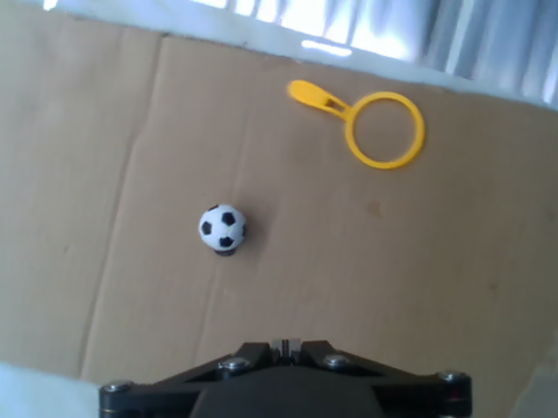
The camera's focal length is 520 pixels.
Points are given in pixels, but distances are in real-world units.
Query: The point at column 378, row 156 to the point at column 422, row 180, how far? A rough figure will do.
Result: 4 cm
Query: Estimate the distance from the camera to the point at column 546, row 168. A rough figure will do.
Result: 41 cm
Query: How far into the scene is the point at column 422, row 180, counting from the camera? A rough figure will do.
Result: 41 cm
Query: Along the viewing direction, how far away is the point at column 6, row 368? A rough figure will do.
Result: 43 cm
